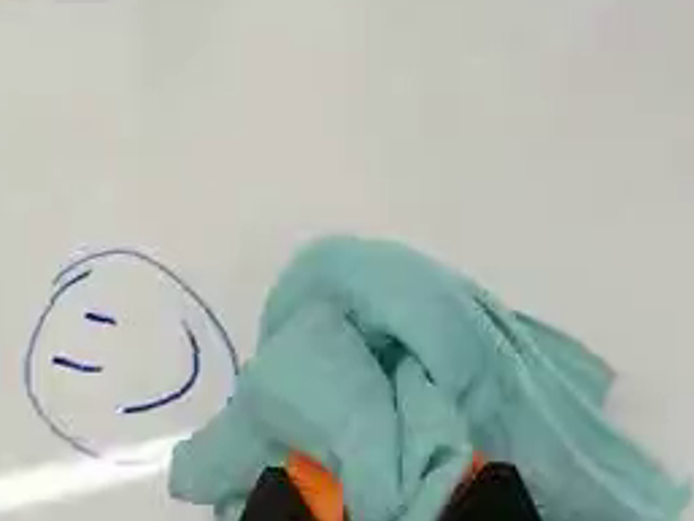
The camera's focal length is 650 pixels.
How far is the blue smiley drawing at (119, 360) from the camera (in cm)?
26.6
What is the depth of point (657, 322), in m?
0.28
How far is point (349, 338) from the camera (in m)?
0.15
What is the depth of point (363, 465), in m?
0.14
